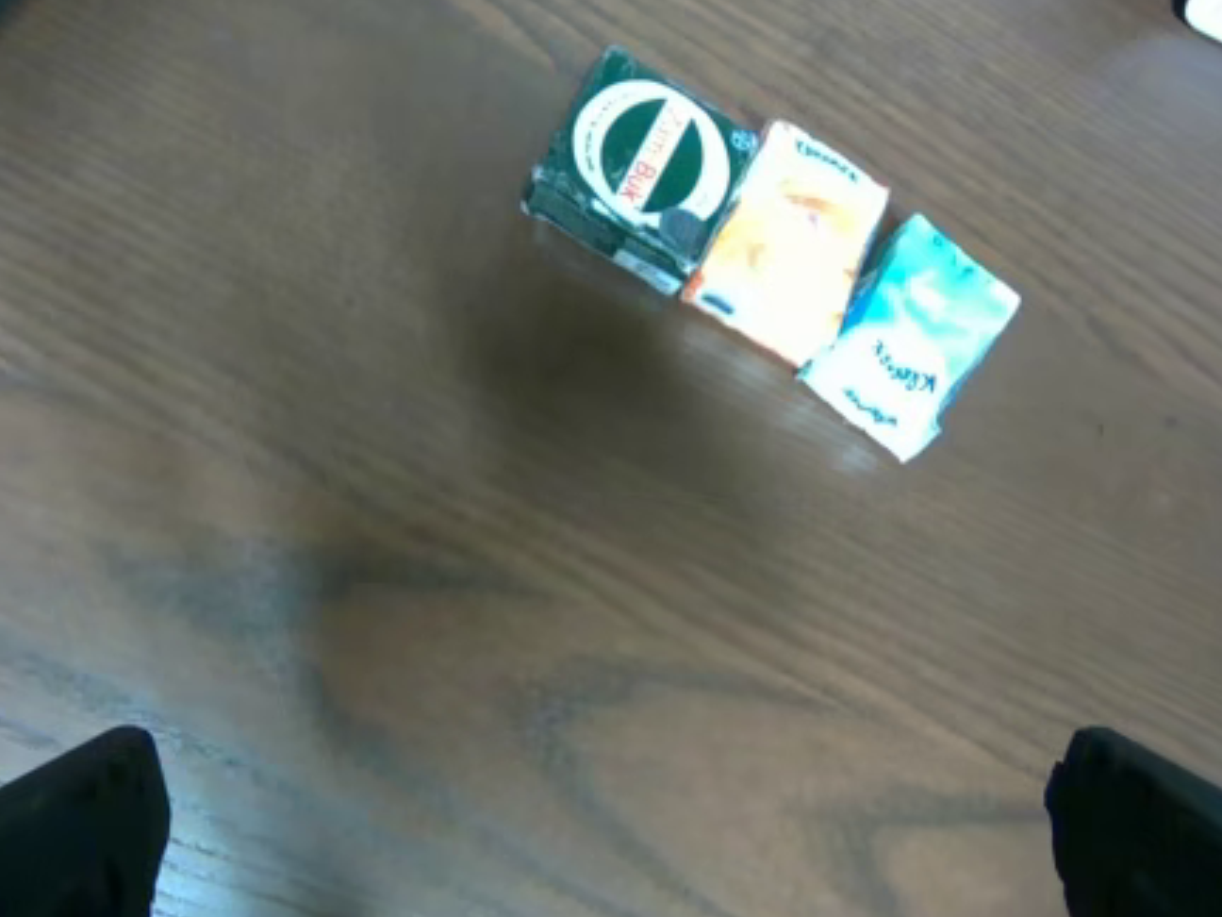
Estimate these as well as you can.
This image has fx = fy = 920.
I need the width of the green packet at (635,176). Reply in plain English. In reality, the green packet at (635,176) is 6.1 centimetres wide.
If I'm looking through this camera, how far away is the green packet at (635,176)? Reply in plain English. From the viewpoint of this photo, the green packet at (635,176) is 30.5 centimetres away.
